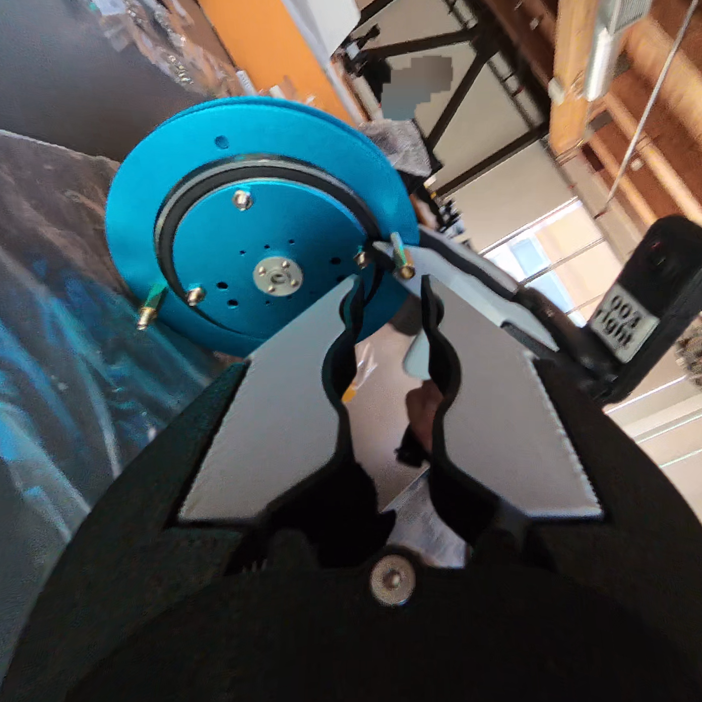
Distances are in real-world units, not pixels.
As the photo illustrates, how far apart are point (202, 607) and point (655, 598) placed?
0.057 m

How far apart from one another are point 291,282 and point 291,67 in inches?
16.35

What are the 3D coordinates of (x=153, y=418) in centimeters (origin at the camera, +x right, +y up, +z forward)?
(-7.2, -2.4, 16.6)

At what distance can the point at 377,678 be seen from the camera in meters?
0.047

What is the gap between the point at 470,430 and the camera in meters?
0.076

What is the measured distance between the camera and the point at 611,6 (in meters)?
2.735

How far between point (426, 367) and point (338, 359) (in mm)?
111

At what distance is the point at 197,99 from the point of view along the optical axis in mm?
336

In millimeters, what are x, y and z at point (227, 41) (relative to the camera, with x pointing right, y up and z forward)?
(-144, 370, 474)

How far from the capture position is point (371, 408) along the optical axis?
0.343 meters

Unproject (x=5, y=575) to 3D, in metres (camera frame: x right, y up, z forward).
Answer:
(-0.081, -0.053, 0.113)

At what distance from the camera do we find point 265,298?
0.179 meters

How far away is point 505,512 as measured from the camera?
6.5cm

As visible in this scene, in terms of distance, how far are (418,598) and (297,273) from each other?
0.137 metres

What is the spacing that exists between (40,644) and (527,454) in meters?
0.072

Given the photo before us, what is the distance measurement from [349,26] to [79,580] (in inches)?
36.26

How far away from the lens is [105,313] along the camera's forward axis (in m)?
0.169

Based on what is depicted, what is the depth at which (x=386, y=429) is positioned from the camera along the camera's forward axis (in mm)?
350
